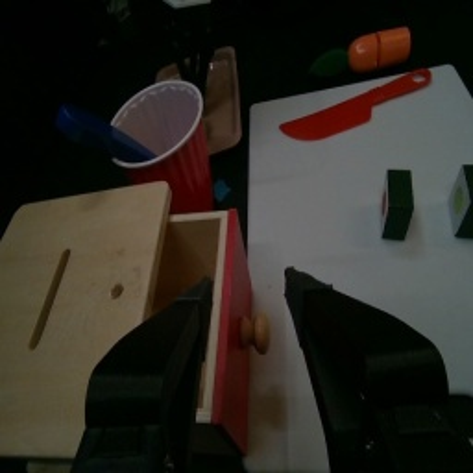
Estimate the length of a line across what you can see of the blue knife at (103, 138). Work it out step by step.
True size ≈ 2.2 cm
Opposite edges: (100, 148), (110, 124)
Apparent size = √((110 - 100)² + (148 - 124)²) = 26 px
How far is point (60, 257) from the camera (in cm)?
20.2
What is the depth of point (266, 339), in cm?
19.3
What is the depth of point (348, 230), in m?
0.274
